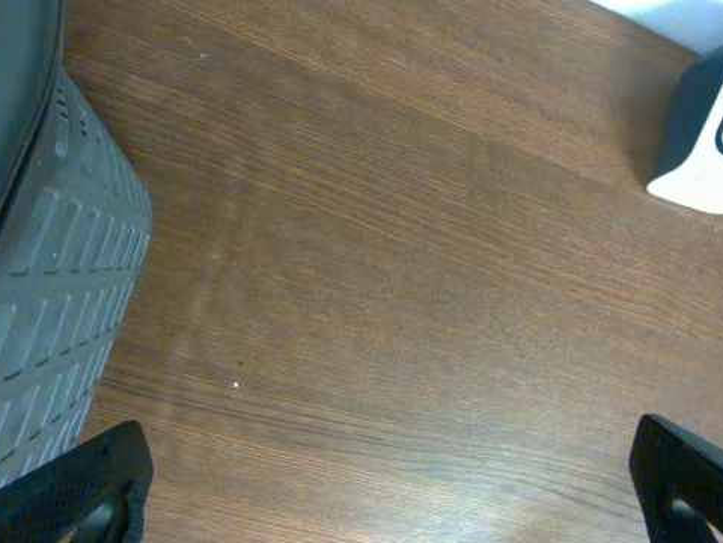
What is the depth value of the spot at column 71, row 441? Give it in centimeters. 30 centimeters
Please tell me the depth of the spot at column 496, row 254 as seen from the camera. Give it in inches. 16 inches
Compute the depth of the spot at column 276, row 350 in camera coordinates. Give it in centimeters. 37 centimeters
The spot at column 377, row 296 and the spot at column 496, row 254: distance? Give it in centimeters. 11 centimeters
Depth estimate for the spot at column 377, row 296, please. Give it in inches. 15 inches
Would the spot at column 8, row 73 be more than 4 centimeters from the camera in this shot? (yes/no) Yes
